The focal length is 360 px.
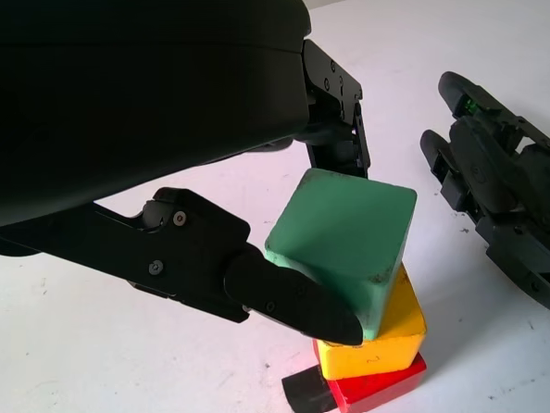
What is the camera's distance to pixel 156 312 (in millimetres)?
279

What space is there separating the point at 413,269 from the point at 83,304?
10.32 inches

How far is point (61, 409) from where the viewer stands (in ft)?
0.819

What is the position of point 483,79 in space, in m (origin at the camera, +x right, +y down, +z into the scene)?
(0.217, -0.133, 0.374)

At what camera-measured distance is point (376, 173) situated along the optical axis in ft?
1.063

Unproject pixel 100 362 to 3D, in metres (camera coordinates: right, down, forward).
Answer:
(-0.128, 0.114, 0.264)

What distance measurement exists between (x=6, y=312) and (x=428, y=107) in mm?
425

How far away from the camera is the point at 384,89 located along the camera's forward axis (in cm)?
38.5

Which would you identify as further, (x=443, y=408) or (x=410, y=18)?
(x=410, y=18)

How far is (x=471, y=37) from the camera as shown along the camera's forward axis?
41.4 centimetres

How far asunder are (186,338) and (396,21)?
437 millimetres

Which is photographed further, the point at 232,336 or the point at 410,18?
the point at 410,18

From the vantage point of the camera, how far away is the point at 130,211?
34.4 centimetres

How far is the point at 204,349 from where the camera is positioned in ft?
0.844

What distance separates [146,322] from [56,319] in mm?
80

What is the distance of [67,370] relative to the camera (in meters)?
0.265

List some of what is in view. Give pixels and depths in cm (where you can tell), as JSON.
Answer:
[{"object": "green cube-shaped block", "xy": [347, 233]}, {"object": "yellow cube-shaped block", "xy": [380, 336]}, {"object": "flat red block", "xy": [375, 392], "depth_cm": 19.1}]

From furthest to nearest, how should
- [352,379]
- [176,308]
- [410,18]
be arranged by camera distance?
1. [410,18]
2. [176,308]
3. [352,379]
